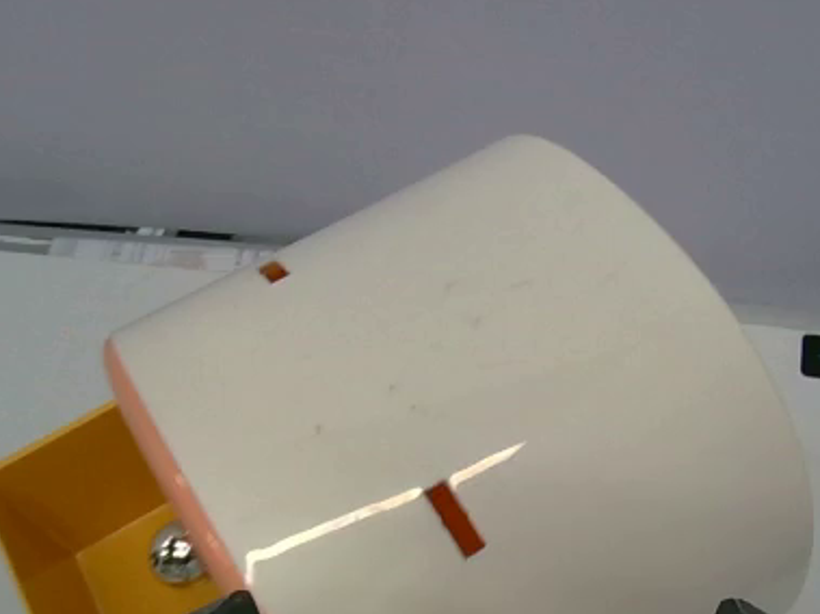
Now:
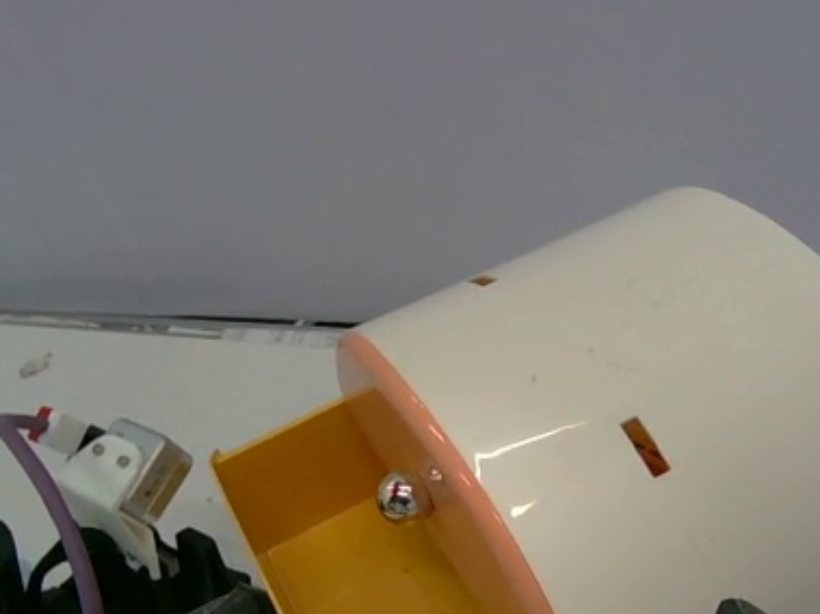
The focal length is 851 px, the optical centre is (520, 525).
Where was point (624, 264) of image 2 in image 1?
[443, 260]
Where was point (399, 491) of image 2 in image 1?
[175, 550]
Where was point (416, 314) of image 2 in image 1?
[188, 322]
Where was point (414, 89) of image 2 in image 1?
out of view
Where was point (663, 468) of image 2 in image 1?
[476, 545]
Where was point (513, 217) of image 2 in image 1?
[370, 118]
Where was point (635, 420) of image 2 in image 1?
[443, 485]
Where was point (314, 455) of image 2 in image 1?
[114, 453]
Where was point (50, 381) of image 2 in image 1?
out of view
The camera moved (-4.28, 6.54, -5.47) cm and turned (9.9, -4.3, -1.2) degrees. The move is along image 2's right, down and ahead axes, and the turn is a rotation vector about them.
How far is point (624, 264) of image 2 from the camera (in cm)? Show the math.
Same point in image 1: (443, 260)
Lens distortion: small
Corrected for the turn = (443, 260) rotated by (-9.9, 4.3, 1.2) degrees = (513, 414)
Shift in y = 414 - 264 = 150 px
Pixels from centre = 414 - 525 = -111 px
Depth = (focal length × move down - pixels from centre × move ahead) / shift = (851 × 6.54 - (-111) × (-5.47)) / 150 = (5565.54 - 607.17) / 150 = 4958.37 / 150 = 33.1 cm
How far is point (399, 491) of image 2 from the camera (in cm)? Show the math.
Same point in image 1: (175, 550)
Lens distortion: small
Corrected for the turn = (175, 550) rotated by (-9.9, 4.3, 1.2) degrees = (240, 690)
Shift in y = 690 - 491 = 199 px
Pixels from centre = 690 - 525 = 165 px
Depth = (focal length × move down - pixels from centre × move ahead) / shift = (851 × 6.54 - 165 × (-5.47)) / 199 = (5565.54 - (-902.55)) / 199 = 6468.09 / 199 = 32.5 cm
